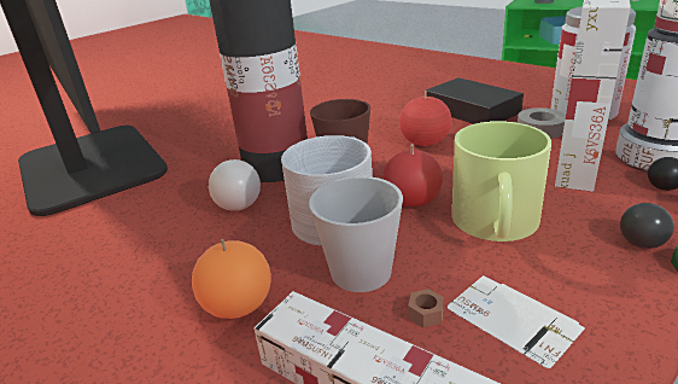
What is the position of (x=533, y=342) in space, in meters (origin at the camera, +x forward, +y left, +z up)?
(0.360, -0.140, -0.108)

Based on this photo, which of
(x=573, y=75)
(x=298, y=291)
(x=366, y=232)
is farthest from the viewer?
(x=573, y=75)

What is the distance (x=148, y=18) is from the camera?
1.665m

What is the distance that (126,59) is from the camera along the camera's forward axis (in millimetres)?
1218

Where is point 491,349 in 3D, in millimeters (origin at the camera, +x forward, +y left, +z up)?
(358, -110, -113)

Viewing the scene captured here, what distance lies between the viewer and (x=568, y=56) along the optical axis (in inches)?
25.23

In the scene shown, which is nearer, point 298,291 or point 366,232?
point 366,232

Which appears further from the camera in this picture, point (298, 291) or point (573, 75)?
point (573, 75)

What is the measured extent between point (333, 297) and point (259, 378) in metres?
0.094

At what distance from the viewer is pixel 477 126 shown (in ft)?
1.608

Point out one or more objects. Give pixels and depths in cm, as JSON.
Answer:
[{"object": "bottle", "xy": [255, 39], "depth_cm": 51.3}, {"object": "ball", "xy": [667, 173], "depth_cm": 49.7}]

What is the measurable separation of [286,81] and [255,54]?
47 mm

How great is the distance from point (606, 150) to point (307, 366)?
472 mm

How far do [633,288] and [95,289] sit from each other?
464 mm

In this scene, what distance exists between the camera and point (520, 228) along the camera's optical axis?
0.459 meters

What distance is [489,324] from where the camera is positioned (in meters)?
0.377

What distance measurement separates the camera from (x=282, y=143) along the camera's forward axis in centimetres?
57.8

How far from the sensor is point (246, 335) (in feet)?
1.271
